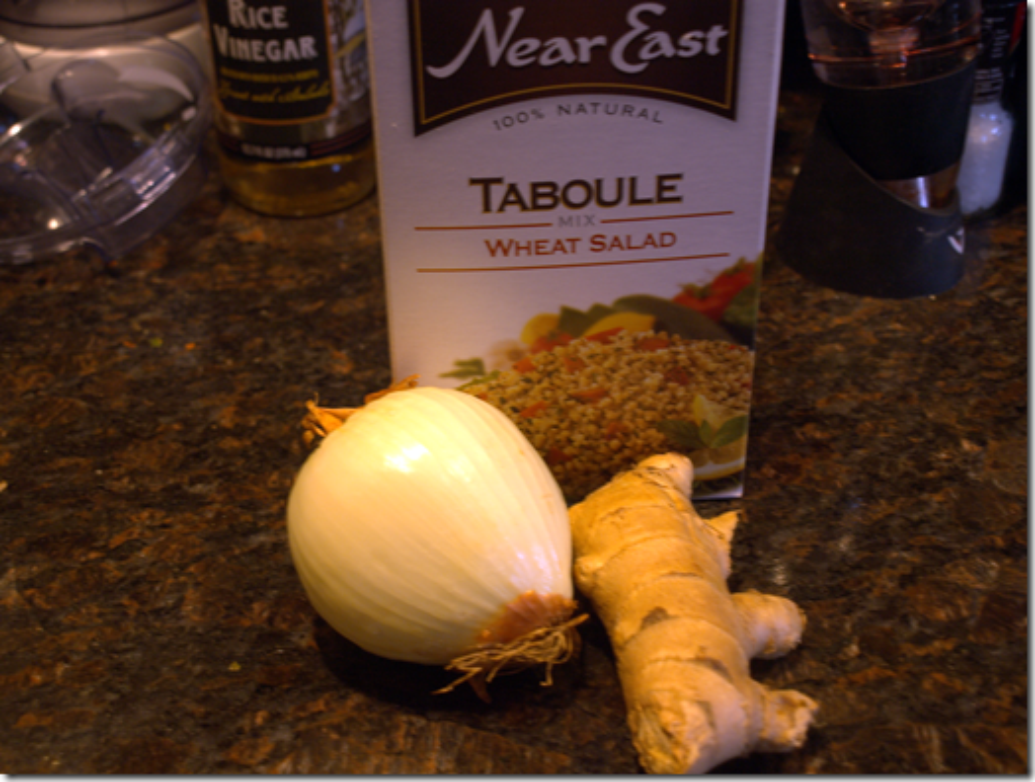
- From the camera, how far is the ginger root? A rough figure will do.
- 34 cm
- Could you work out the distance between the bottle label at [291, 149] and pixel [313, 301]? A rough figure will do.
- 6 cm
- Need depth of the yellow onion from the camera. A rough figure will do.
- 34 cm
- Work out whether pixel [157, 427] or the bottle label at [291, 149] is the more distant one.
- The bottle label at [291, 149]
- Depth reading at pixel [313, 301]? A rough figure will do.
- 53 cm
